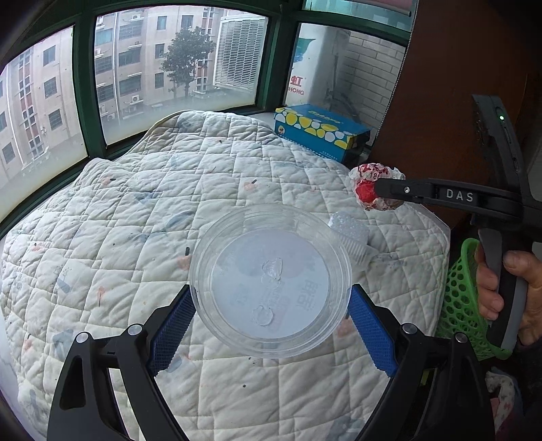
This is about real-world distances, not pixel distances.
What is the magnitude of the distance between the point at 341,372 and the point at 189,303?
7.10 inches

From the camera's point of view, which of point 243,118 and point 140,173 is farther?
point 243,118

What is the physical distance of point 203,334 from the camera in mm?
192

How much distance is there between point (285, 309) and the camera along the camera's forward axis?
11.6cm

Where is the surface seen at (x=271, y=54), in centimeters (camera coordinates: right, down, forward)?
(0.2, -62.2, 54.3)

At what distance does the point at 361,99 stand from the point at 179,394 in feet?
4.403

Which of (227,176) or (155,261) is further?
(227,176)

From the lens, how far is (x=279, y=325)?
112mm

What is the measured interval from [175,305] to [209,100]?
68.2 cm

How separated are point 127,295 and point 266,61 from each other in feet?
2.602

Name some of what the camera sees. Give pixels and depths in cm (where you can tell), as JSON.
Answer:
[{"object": "green-framed window", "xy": [85, 95]}, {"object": "quilted cover", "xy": [142, 217], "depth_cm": 28.3}]

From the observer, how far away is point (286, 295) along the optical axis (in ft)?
0.394

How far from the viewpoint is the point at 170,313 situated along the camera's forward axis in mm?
83

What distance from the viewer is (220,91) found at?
57.0 cm

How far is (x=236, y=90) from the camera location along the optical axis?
1.999ft

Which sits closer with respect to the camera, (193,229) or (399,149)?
(193,229)

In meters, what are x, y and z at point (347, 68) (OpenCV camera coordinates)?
(0.435, -0.920, 0.857)

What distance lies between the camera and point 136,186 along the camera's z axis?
1.059 ft
